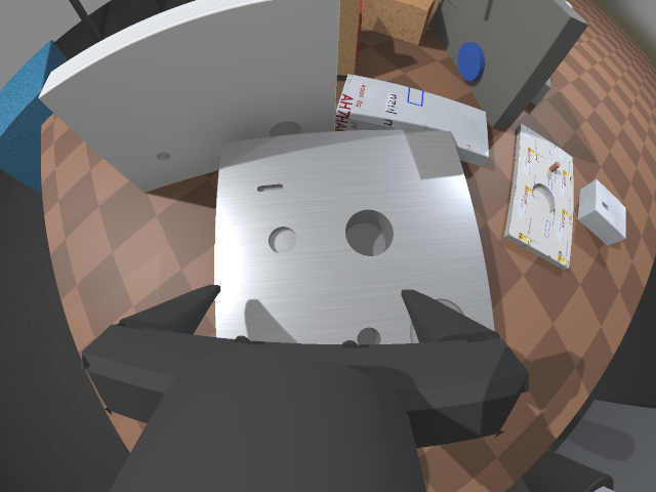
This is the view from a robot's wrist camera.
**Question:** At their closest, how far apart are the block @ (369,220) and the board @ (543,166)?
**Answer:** Around 6 cm.

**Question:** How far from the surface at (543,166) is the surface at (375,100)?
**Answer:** Around 19 cm.

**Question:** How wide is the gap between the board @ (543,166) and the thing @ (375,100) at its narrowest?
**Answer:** Around 4 cm.

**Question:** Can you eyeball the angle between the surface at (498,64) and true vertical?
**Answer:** Around 0 degrees.

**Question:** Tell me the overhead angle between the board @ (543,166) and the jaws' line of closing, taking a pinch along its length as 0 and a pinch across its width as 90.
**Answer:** Around 67 degrees.

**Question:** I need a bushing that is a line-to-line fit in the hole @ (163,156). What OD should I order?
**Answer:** Around 1 cm.

